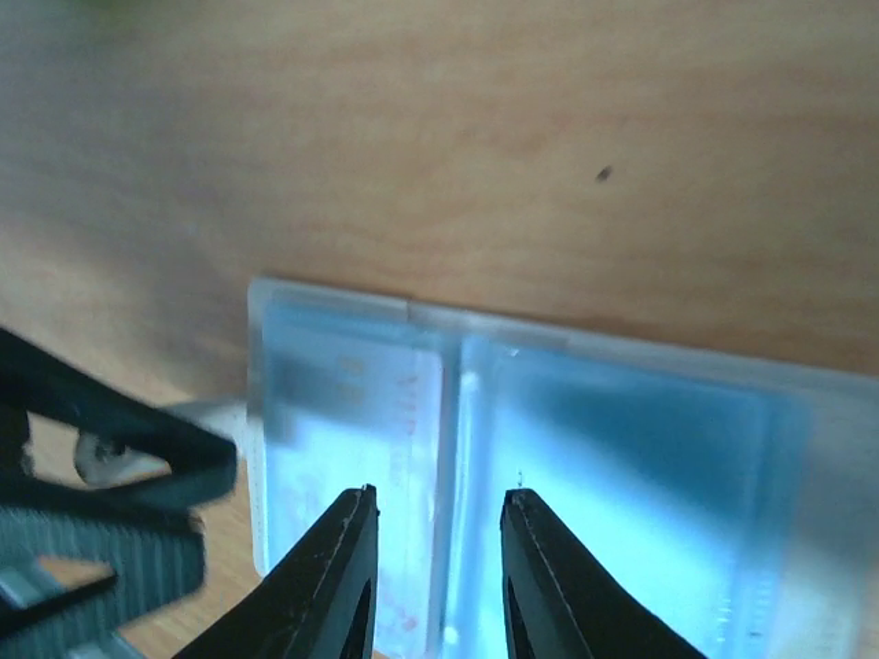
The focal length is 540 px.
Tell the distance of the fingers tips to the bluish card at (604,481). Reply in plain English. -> Straight-line range from the fingertips to the bluish card at (604,481): 4 centimeters.
